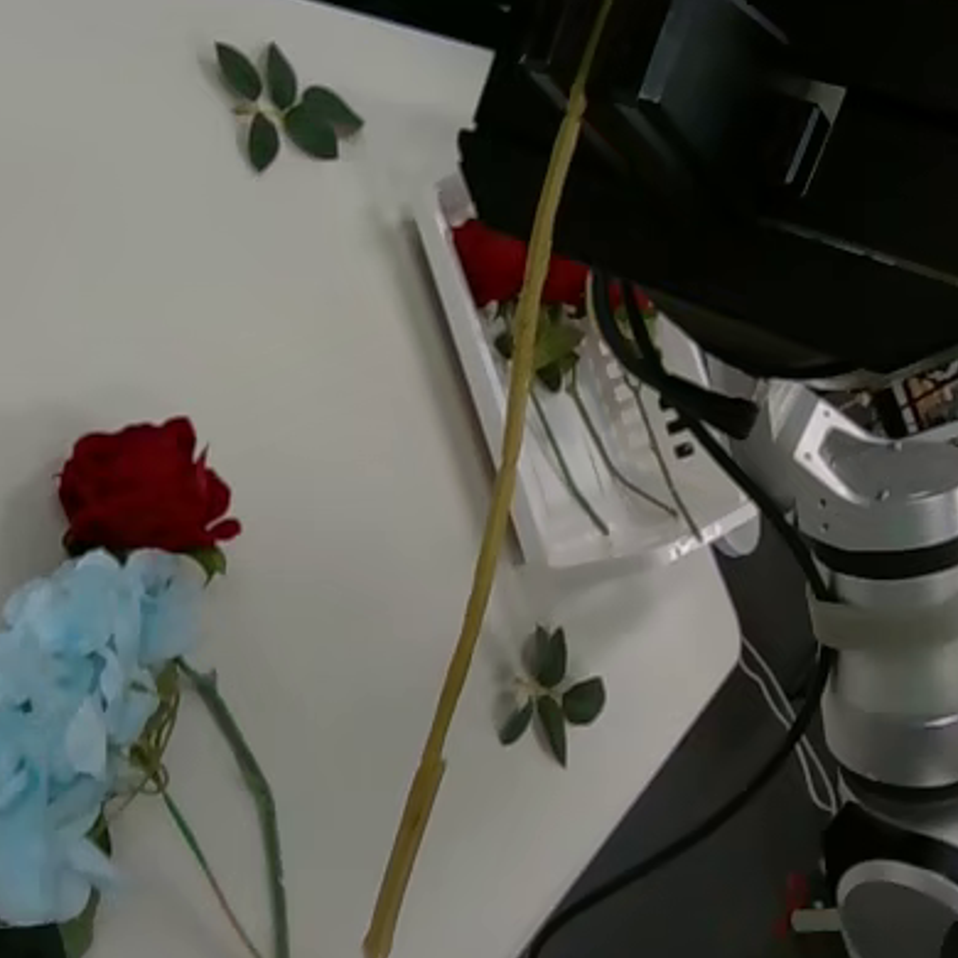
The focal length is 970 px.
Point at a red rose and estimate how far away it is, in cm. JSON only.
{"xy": [143, 485], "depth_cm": 45.4}
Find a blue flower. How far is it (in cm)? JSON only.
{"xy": [18, 752], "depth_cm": 36.4}
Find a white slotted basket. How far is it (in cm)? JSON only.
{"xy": [546, 517], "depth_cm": 83.1}
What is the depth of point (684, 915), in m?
2.224
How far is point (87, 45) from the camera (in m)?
0.581
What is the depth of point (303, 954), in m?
0.517
